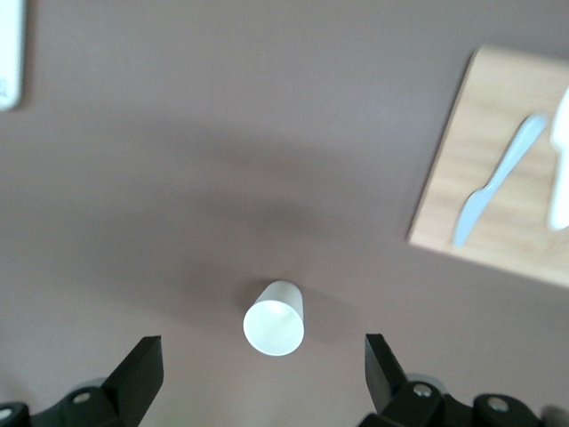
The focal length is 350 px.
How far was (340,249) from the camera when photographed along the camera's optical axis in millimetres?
473

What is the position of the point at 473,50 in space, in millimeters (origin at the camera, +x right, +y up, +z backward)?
(215, 190, -393)

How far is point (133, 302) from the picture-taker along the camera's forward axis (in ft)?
1.780

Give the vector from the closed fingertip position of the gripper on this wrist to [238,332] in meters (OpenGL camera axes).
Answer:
(-0.063, -0.121, -0.365)

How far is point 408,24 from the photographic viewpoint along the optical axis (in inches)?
15.57

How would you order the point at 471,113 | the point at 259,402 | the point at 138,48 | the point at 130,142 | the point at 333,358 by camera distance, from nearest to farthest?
the point at 471,113 < the point at 138,48 < the point at 130,142 < the point at 333,358 < the point at 259,402

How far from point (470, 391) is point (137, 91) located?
634 millimetres

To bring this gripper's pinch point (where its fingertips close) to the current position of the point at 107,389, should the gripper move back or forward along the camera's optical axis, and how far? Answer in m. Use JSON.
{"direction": "back", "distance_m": 0.051}

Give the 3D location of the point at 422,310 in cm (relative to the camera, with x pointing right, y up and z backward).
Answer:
(19.0, -13.4, -47.7)

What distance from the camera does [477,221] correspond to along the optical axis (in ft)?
1.398

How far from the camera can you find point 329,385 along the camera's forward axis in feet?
1.735

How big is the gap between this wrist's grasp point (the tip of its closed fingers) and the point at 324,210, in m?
0.313

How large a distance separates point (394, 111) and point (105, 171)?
1.333 ft

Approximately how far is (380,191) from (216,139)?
228 mm

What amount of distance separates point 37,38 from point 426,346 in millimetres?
686

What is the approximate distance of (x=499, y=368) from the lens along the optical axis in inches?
18.95

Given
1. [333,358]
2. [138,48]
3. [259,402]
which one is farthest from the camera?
[259,402]

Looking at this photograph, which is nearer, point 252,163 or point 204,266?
point 252,163

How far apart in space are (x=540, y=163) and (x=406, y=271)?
8.06 inches

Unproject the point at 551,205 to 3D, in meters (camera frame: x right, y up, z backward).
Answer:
(0.319, 0.012, -0.410)

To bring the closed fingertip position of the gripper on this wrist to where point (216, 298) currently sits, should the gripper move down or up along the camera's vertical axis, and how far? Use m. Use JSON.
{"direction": "down", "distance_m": 0.066}

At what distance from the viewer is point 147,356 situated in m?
0.132

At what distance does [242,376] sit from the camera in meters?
0.548

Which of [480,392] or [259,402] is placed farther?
[259,402]

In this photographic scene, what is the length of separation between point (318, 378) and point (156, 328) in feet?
0.877

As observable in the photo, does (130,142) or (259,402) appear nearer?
(130,142)

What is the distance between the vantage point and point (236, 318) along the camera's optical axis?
20.59 inches
